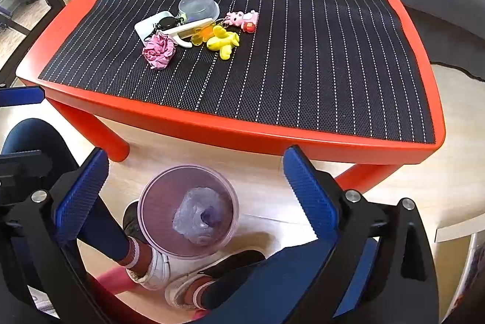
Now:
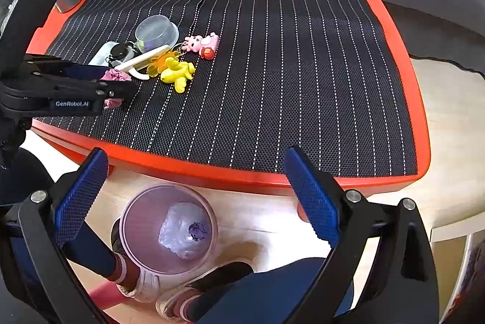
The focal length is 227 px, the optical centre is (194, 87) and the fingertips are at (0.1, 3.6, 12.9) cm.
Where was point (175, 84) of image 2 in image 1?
[220, 51]
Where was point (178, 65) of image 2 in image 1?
[225, 33]
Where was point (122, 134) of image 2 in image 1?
[168, 95]
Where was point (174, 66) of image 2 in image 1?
[221, 34]
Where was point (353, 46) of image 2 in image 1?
[375, 32]
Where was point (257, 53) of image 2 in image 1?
[293, 30]
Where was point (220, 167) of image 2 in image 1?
[267, 125]
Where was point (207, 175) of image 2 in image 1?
[254, 132]
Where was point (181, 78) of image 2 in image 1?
[227, 46]
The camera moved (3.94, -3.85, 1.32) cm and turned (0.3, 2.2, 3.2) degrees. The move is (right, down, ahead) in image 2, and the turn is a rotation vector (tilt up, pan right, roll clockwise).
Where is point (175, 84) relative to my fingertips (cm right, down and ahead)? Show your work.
In image 1: (220, 51)
Lens distortion: small
With the camera's turn undone = (220, 51) rotated by (-0.3, -2.2, -3.2) degrees = (209, 51)
Shift in x = 209 − 175 = 34 px
Pixels from centre = 209 − 194 = 15 px
Depth = (focal length × move right − pixels from centre × move ahead) ÷ shift = (227 × 3.94 − 15 × 1.32) ÷ 34 = (894.38 − 19.8) ÷ 34 = 874.58 ÷ 34 = 25.7 cm
Right of the camera = (x − centre x) × depth ÷ focal length = (175 − 194) × 25.7 ÷ 227 = -2.2 cm
Down from the camera = (y − centre y) × depth ÷ focal length = (84 − 87) × 25.7 ÷ 227 = -0.3 cm
Offset = (right, down, depth) − fingertips = (-2.2, -0.3, 25.7) − (0.1, 3.6, 12.9) = (-2.3, -3.9, 12.8) cm
If I closed now, would that point be between the fingertips? no
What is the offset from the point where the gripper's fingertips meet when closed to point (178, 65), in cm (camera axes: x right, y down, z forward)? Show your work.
In image 1: (225, 33)
Lens distortion: small
With the camera's turn undone = (225, 33) rotated by (-0.3, -2.2, -3.2) degrees = (213, 33)
Shift in x = 213 − 178 = 35 px
Pixels from centre = 213 − 194 = 19 px
Depth = (focal length × move right − pixels from centre × move ahead) ÷ shift = (227 × 3.94 − 19 × 1.32) ÷ 35 = (894.38 − 25.08) ÷ 35 = 869.3 ÷ 35 = 24.8 cm
Right of the camera = (x − centre x) × depth ÷ focal length = (178 − 194) × 24.8 ÷ 227 = -1.7 cm
Down from the camera = (y − centre y) × depth ÷ focal length = (65 − 87) × 24.8 ÷ 227 = -2.4 cm
Offset = (right, down, depth) − fingertips = (-1.7, -2.4, 24.8) − (0.1, 3.6, 12.9) = (-1.8, -6.0, 11.9) cm
If I closed now, would that point be between the fingertips? no
